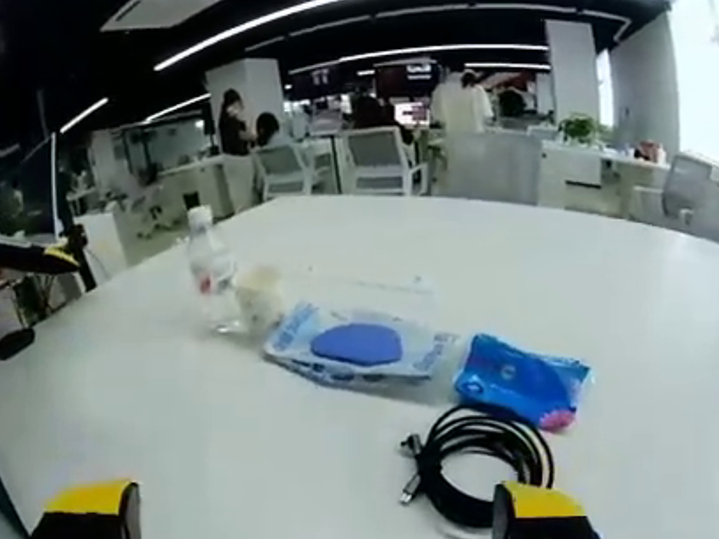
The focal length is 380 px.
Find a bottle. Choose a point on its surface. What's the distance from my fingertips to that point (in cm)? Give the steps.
Where the fingertips would meet: pixel (339, 472), depth ≈ 12.8 cm
Bottle: pixel (211, 260), depth ≈ 47.5 cm
Forward = object depth - fingertip depth = 47.5 - 12.8 = 34.7 cm
Right of the fingertips ≈ -13.9 cm
Down from the fingertips ≈ -13.3 cm
Straight-line distance = √(forward² + right² + down²) = √(34.7² + (-13.9)² + (-13.3)²) = 39.7 cm
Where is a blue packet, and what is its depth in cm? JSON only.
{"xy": [537, 386], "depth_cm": 31.6}
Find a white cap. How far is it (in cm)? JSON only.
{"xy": [200, 216], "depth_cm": 46.2}
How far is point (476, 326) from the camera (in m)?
0.449
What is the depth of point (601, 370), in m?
0.329
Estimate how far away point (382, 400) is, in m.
0.366
